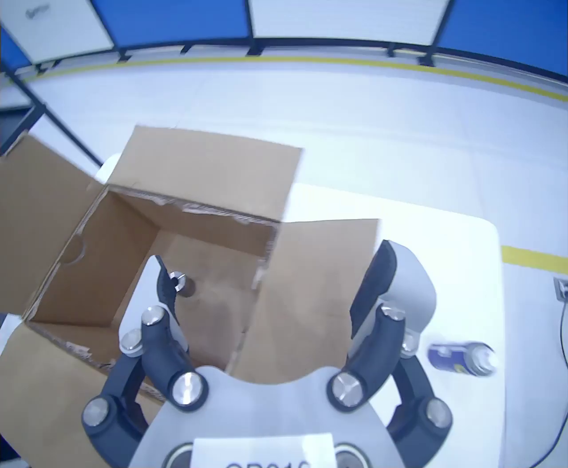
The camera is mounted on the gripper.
Query: Guess how far pixel (376, 49) is from the lens.
Result: Roughly 182.0 cm
Query: the depth at pixel (442, 224)?
Result: Roughly 43.0 cm
Query: From where this photo was taken, how far away is pixel (512, 145)?
Result: Roughly 126.8 cm
Query: Please tell me whether pixel (447, 238) or pixel (62, 424) is farther from the camera.
Result: Pixel (447, 238)
Query: How far off is pixel (251, 359) from whoever took this picture?
Result: Roughly 20.6 cm
Query: I'd like to know the distance between pixel (334, 40) and pixel (62, 424).
Result: Roughly 256.6 cm
Query: Under 410 cm from the camera, pixel (334, 40)? Write 1 for yes and 0 for no.
Result: 1
